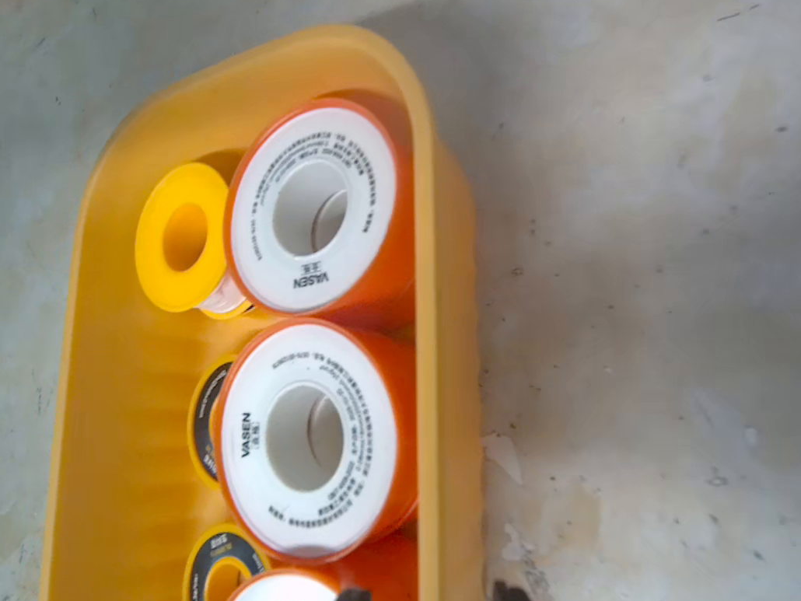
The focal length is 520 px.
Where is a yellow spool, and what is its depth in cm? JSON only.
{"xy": [187, 281], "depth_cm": 20.8}
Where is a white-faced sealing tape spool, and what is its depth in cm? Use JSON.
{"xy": [316, 431], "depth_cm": 16.6}
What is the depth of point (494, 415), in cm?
19.0
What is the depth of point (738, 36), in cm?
17.0
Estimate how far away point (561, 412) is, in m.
0.180
